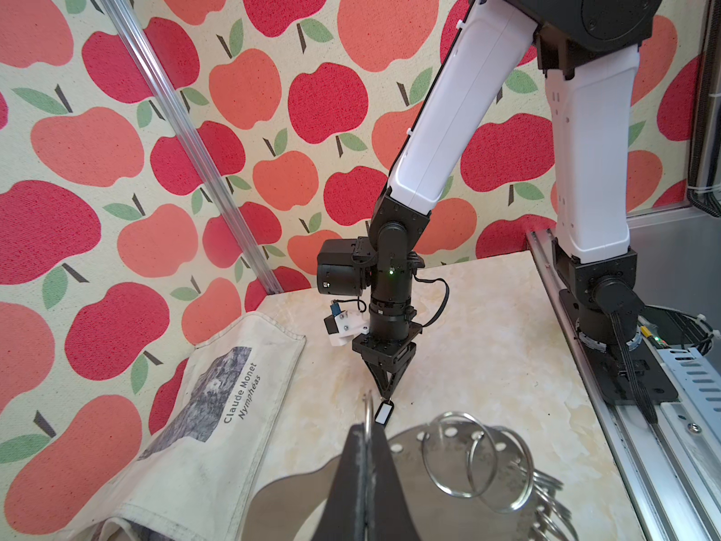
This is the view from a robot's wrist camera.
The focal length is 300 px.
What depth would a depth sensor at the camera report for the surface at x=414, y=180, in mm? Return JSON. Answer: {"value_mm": 305}
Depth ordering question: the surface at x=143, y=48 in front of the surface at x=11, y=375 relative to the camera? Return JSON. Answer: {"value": false}
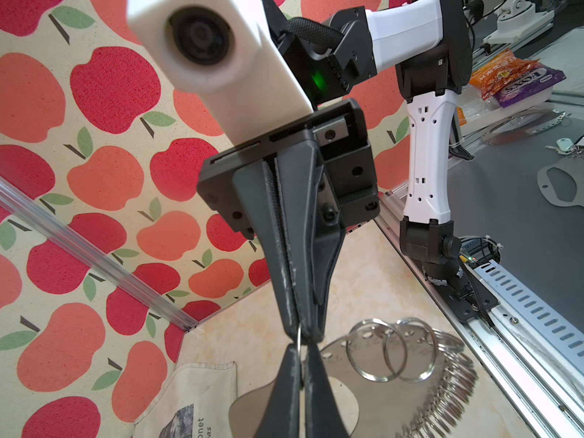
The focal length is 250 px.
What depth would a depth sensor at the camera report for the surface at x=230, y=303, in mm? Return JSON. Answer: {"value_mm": 892}
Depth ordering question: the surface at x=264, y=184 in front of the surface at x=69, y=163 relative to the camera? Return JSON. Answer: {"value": true}
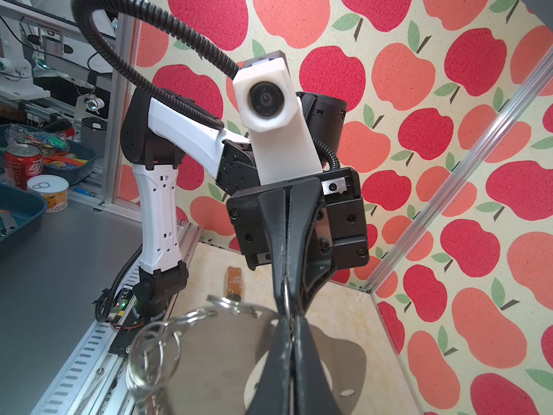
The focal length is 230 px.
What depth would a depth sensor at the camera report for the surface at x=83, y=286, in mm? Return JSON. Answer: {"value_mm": 551}
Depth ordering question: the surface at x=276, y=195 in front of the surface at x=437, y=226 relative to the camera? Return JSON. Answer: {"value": true}
